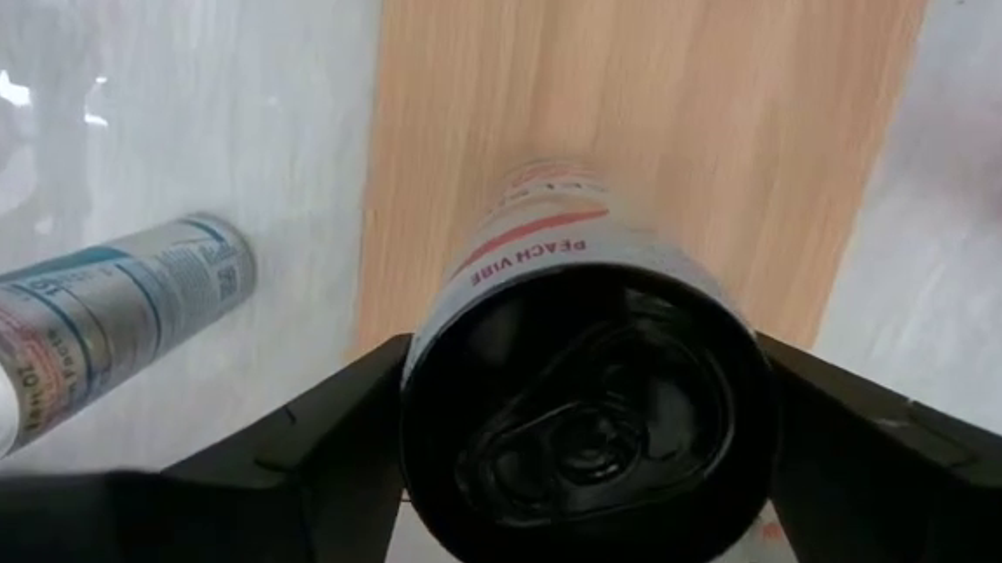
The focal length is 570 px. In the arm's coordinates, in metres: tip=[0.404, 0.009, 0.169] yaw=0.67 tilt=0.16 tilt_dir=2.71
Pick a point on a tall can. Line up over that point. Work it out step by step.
Tall can: pixel (88, 314)
Where the gripper would land: (579, 367)
Error right in the picture ≈ -0.163 m
Error up in the picture ≈ -0.014 m, ignoring height (the point only appears above the landing spot because of the viewpoint)
Picture right, in the arm's axes = (cos(yaw), sin(yaw)) = (cos(0.67), sin(0.67)) = (0.784, 0.621)
Picture up, in the arm's axes = (-sin(yaw), cos(yaw)) = (-0.621, 0.784)
Move = error right · picture right + error up · picture up = -0.163 · (0.784, 0.621) + (-0.014) · (-0.621, 0.784) = (-0.119, -0.112) m
Target = tip + move = (0.404, 0.009) + (-0.119, -0.112) = (0.285, -0.103) m
Length of the move = √((-0.119)² + (-0.112)²) = 0.163 m
Lined up before the move (within 0.02 m)? 0.163 ≥ 0.02, so no
